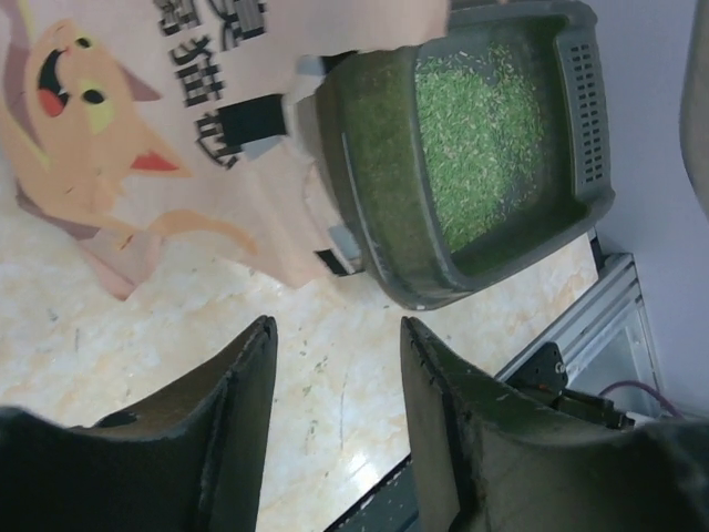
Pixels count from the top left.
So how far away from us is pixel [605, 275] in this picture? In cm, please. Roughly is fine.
About 71 centimeters from the camera.
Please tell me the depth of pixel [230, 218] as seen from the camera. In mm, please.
Around 252 millimeters.
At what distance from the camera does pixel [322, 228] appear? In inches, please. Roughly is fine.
The depth is 10 inches.
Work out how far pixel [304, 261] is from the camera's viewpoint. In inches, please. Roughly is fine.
I'd estimate 10 inches.
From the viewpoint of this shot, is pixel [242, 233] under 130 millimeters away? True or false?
false
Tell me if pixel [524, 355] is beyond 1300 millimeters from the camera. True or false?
false
